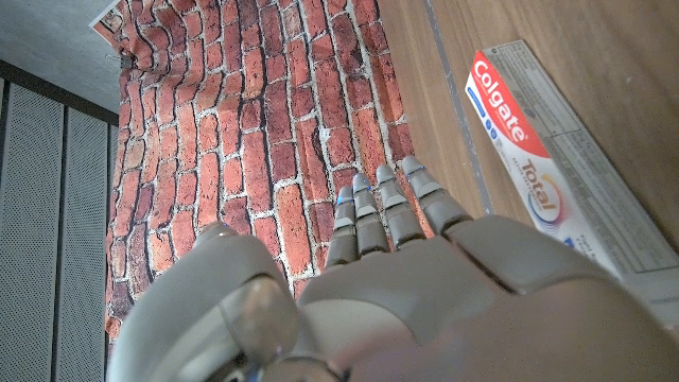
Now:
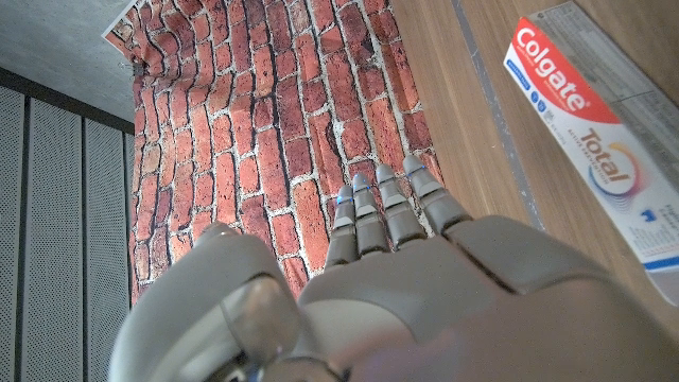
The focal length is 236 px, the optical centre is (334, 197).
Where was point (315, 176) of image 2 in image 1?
[299, 181]
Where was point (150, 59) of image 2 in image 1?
[139, 53]
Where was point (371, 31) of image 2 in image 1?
[361, 42]
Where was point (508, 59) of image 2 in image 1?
[468, 87]
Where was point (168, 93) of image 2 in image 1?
[155, 89]
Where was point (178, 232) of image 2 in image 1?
[158, 230]
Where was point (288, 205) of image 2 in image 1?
[270, 208]
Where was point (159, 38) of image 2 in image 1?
[149, 32]
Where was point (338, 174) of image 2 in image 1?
[322, 180]
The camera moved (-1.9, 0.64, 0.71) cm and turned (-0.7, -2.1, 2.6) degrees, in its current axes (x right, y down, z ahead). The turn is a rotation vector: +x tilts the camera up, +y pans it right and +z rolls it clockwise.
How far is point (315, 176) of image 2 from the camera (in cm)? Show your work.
Match in image 1: (299, 181)
Lens distortion: small
Corrected for the turn = (299, 181) rotated by (0.7, 2.1, -2.6) degrees = (307, 180)
Parallax in x = 307 - 315 = -8 px, too small to triangulate
Depth by eye ~ 53.5 cm
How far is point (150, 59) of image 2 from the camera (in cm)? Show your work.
Match in image 1: (139, 53)
Lens distortion: small, but non-square pixels can throw off triangulation
Depth by eye ~ 82.7 cm
